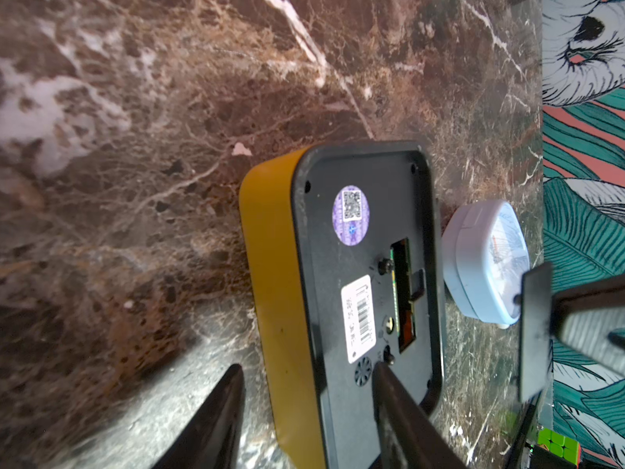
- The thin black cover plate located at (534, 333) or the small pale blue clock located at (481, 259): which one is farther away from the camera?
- the small pale blue clock
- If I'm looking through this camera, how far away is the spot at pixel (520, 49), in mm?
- roughly 403 millimeters
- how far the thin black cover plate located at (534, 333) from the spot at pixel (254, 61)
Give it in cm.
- roughly 15.6 centimeters
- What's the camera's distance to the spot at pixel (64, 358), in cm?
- roughly 8.0 centimeters
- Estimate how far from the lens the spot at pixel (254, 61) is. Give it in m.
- roughly 0.117 meters
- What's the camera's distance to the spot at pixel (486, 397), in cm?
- roughly 35.3 centimeters
